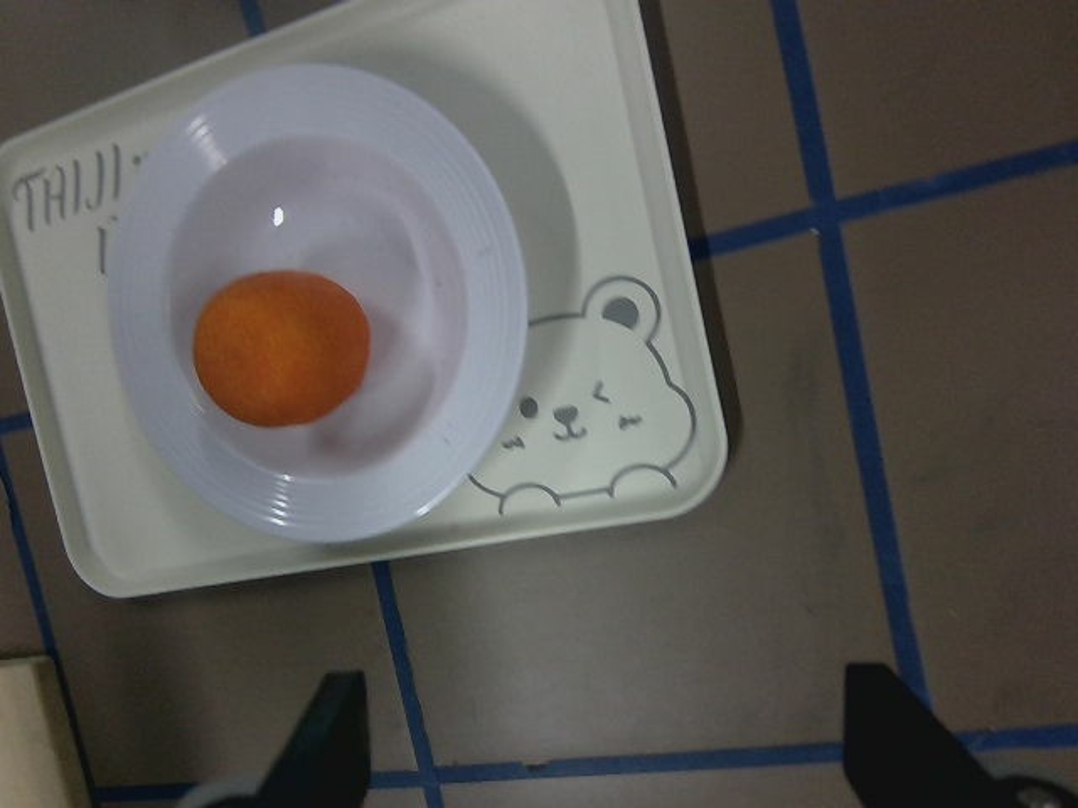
Q1. If you moved each item into the custom-cut foam slot meant for the other, which would refuse to go in, the orange at (x=282, y=337) or the white round plate at (x=320, y=169)?
A) the white round plate
B) the orange
A1. A)

Q2. Is the white round plate at (x=320, y=169) less or more of a hazard to an arm working on the right side of the view than to one on the left?
A) more
B) less
A2. B)

Q3. Which half of the picture would contain the orange at (x=282, y=337), right or left, after a flip that keeps the left and right edges where they are?
A) right
B) left
A3. B)

Q4. At the same range, which of the orange at (x=282, y=337) or the white round plate at (x=320, y=169) would return fewer points to a depth camera?
A) the white round plate
B) the orange
A4. B)

